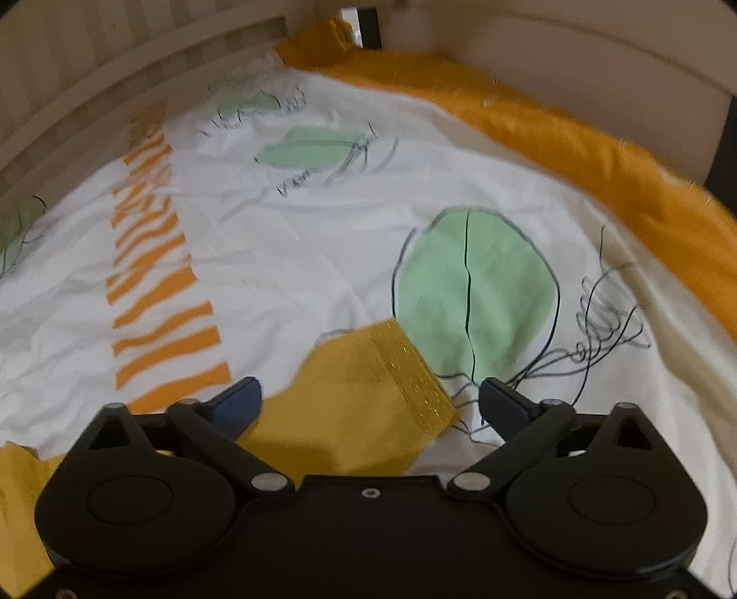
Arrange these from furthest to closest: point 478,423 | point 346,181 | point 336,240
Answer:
point 346,181
point 336,240
point 478,423

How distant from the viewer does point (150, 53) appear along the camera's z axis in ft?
1.81

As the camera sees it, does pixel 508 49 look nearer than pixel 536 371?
No

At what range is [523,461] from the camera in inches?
2.37

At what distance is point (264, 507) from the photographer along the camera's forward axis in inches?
1.94

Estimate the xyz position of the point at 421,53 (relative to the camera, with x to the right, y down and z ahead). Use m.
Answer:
(0.084, -0.432, 0.480)

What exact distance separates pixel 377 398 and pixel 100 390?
0.673ft

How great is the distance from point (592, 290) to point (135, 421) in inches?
8.38

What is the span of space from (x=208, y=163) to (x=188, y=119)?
0.781 feet

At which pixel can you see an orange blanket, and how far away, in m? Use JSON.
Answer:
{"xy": [574, 138], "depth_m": 0.202}

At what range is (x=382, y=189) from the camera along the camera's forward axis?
0.812ft

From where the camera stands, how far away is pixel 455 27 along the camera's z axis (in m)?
0.39

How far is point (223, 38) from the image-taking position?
64.0 centimetres

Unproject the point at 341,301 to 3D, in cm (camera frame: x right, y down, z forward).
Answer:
(-1.9, 0.0, 20.4)

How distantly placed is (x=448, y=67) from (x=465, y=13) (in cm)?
10.5

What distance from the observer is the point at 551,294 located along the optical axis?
172 millimetres

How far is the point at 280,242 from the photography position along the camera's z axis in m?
0.24

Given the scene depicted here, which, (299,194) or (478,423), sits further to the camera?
(299,194)
